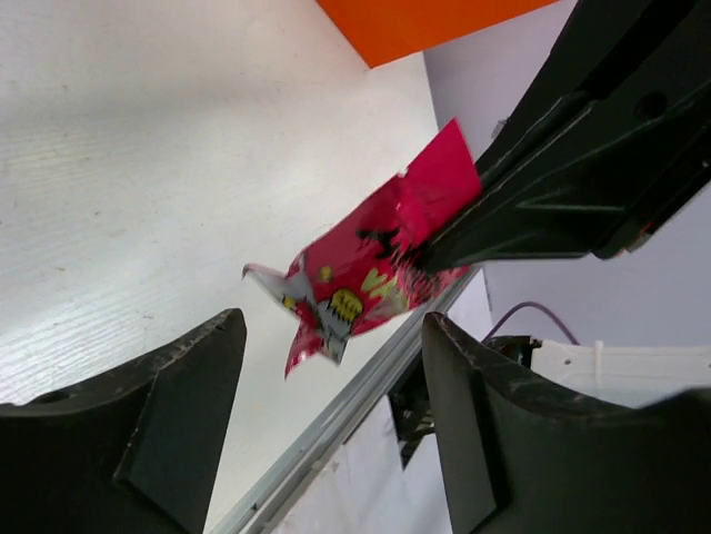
Q1. How much further along its pointing direction must the tool tip go to reach the level of the red-orange chip bag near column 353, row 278? (Unit: inches)
A1. 0.4 in

Q2. Tell me the sideways distance I'd have to cover to line up with the red-orange chip bag. (Unit: inches)
A2. 0.3 in right

